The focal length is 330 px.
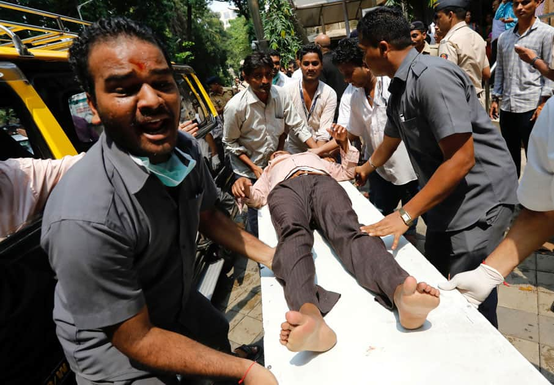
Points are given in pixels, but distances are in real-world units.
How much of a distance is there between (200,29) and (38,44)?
2758 centimetres

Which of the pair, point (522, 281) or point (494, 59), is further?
point (494, 59)

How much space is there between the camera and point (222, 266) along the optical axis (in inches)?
108

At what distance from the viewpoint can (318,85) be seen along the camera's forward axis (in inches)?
142

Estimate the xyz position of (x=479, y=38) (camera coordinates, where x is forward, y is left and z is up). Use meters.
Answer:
(3.27, -2.01, 1.53)

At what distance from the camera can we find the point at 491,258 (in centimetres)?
138

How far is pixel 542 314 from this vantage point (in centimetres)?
226

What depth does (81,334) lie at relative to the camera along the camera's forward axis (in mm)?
1204

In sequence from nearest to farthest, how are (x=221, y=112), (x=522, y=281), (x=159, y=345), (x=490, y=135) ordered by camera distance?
(x=159, y=345) < (x=490, y=135) < (x=522, y=281) < (x=221, y=112)

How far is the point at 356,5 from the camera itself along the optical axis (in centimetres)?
1137

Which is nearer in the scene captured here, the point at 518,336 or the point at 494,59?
the point at 518,336

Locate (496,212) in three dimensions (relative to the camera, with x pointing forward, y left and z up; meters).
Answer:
(1.66, -1.11, -0.10)

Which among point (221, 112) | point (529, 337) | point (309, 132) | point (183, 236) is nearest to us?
point (183, 236)

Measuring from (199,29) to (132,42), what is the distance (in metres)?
29.2

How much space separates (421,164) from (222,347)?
4.92 feet

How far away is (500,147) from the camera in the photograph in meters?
1.67

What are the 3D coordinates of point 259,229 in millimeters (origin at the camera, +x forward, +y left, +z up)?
(2584, 137, -291)

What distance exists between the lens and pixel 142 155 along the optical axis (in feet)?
3.89

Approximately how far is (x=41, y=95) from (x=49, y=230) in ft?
4.16

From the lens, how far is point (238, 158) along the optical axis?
3.23 metres

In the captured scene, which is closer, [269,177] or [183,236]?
[183,236]

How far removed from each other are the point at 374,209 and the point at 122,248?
1912 mm

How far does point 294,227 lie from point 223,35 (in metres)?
43.2
